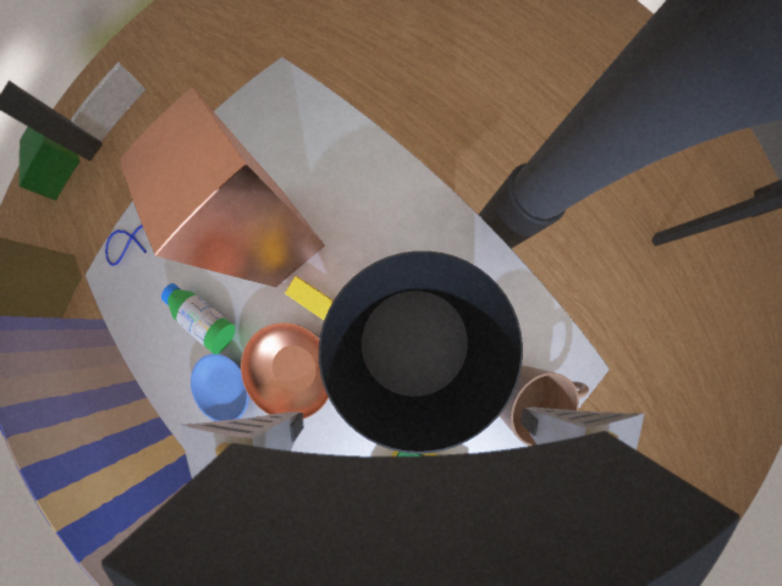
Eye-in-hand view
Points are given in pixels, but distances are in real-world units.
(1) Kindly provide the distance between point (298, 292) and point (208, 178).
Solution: About 20.5cm.
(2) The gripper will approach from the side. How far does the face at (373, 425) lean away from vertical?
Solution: About 10°.
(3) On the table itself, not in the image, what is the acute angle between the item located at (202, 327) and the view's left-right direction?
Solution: About 31°.
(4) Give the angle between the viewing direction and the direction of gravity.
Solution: About 4°.
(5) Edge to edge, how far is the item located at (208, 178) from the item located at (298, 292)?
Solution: About 1.1cm.
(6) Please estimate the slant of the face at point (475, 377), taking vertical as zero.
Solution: About 13°.
